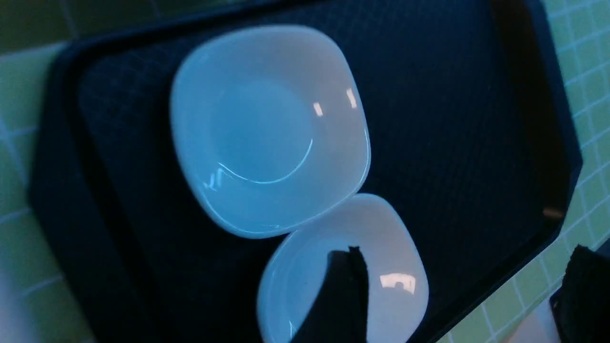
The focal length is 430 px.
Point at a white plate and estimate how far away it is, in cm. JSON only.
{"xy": [269, 132], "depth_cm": 28.3}
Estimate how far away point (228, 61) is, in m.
0.255
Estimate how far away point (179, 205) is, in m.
0.260
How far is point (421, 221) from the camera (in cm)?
35.7
